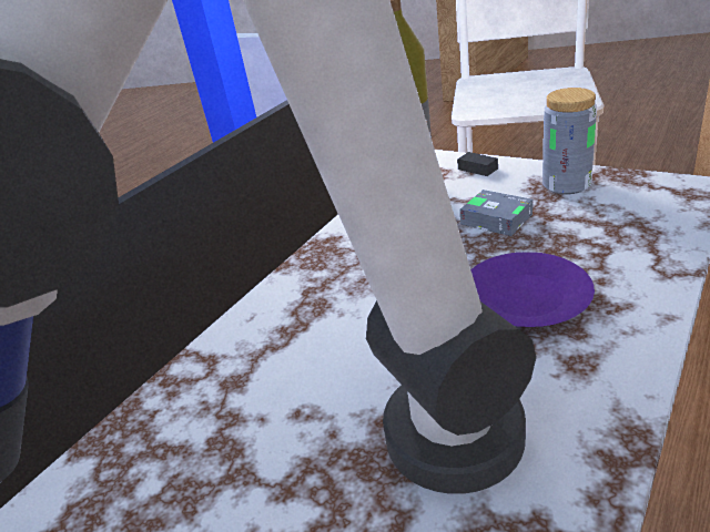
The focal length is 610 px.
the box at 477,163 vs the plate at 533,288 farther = box
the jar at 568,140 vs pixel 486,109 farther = pixel 486,109
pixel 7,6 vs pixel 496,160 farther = pixel 496,160
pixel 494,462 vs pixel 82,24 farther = pixel 494,462
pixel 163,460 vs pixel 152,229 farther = pixel 152,229
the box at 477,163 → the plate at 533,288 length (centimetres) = 35.8
